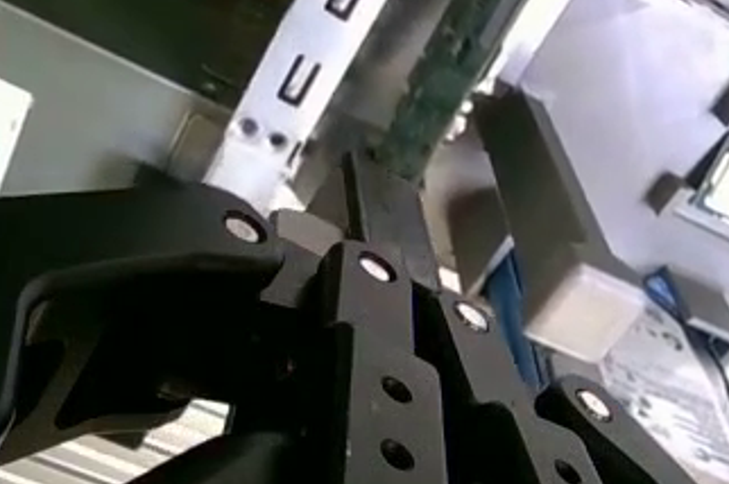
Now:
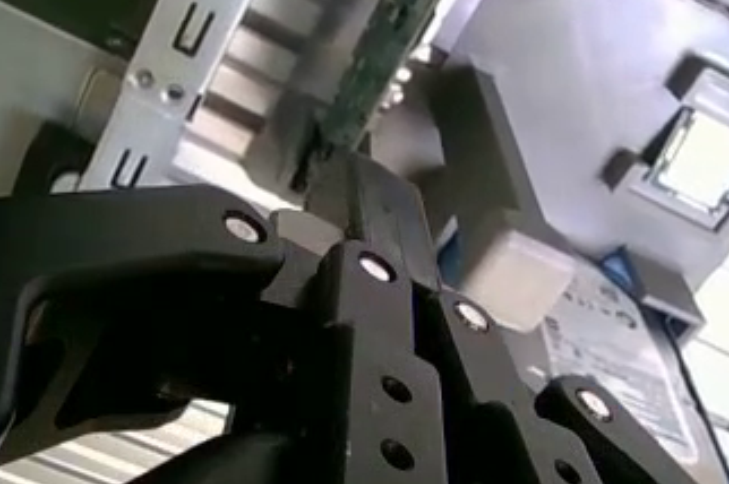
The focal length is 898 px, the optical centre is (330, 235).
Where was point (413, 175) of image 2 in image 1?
[457, 197]
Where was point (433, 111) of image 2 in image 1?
[482, 136]
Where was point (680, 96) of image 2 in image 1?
[726, 121]
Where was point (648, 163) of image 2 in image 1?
[693, 187]
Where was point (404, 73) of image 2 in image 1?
[467, 105]
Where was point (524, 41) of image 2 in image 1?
[574, 68]
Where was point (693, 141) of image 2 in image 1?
out of view
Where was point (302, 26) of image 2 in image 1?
hidden
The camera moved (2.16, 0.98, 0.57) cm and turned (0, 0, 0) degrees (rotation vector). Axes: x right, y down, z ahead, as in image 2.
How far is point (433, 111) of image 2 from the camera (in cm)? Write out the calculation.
In image 1: (482, 136)
Lens distortion: small
Without the rotation = (482, 136) rotated by (0, 0, 0) degrees = (482, 136)
Shift in x = 482 - 433 = 49 px
Pixels from centre = 482 - 330 = 152 px
Depth = (focal length × move right - pixels from centre × move ahead) / shift = (898 × 2.16 - 152 × 0.57) / 49 = (1939.68 - 86.64) / 49 = 1853.04 / 49 = 37.8 cm
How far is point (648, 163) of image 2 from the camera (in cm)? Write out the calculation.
In image 1: (693, 187)
Lens distortion: small
Without the rotation = (693, 187) rotated by (0, 0, 0) degrees = (693, 187)
Shift in x = 693 - 648 = 45 px
Pixels from centre = 693 - 330 = 363 px
Depth = (focal length × move right - pixels from centre × move ahead) / shift = (898 × 2.16 - 363 × 0.57) / 45 = (1939.68 - 206.91) / 45 = 1732.77 / 45 = 38.5 cm
